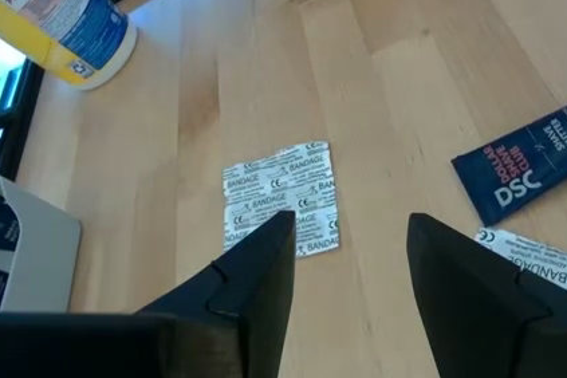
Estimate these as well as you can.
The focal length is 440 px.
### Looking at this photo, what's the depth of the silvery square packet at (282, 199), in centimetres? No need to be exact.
approximately 31 centimetres

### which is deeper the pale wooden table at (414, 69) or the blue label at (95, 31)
the blue label

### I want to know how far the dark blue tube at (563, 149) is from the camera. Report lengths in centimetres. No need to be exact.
approximately 22 centimetres

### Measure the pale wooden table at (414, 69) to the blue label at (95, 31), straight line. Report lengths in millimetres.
approximately 353 millimetres

